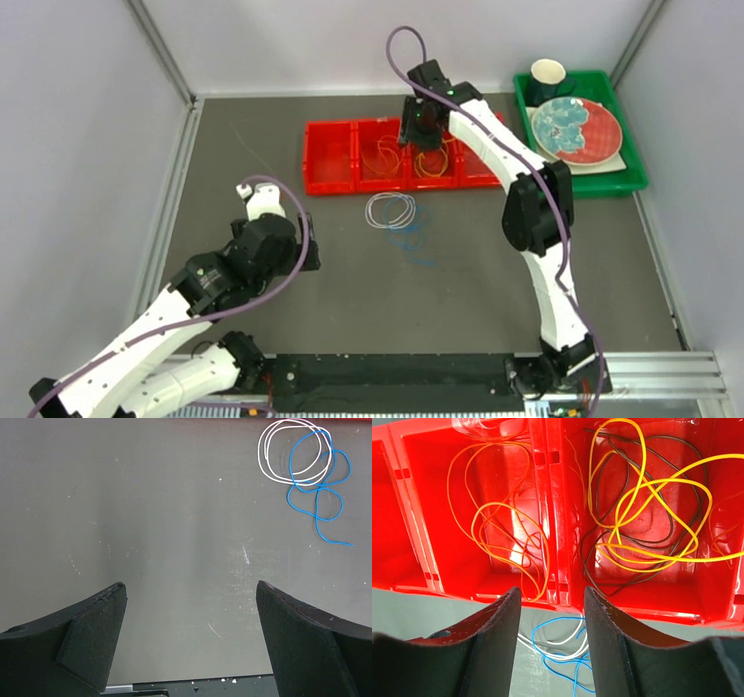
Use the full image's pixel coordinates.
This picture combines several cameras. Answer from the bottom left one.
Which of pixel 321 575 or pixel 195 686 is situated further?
pixel 321 575

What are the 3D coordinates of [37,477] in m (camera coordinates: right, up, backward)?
(-0.196, 0.104, -0.290)

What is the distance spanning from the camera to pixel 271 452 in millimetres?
334

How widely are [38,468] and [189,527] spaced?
21.1 centimetres

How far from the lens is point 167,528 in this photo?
0.314m

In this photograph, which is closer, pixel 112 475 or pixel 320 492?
pixel 112 475

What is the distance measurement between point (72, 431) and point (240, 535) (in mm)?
266

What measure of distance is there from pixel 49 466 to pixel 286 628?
1.090 ft

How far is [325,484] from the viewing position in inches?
13.54

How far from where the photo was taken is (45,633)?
68mm

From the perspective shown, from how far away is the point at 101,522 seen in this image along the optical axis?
0.992ft

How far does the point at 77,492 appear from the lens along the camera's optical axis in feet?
0.977

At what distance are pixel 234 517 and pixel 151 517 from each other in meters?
0.117

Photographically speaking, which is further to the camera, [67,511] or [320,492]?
[320,492]

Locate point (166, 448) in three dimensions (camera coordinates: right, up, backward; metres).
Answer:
(-0.031, 0.151, -0.313)

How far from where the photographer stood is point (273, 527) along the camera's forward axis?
335 mm

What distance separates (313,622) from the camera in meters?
0.080

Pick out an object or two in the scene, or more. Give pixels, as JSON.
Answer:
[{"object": "white cable", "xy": [261, 459]}, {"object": "blue cable", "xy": [318, 487]}]
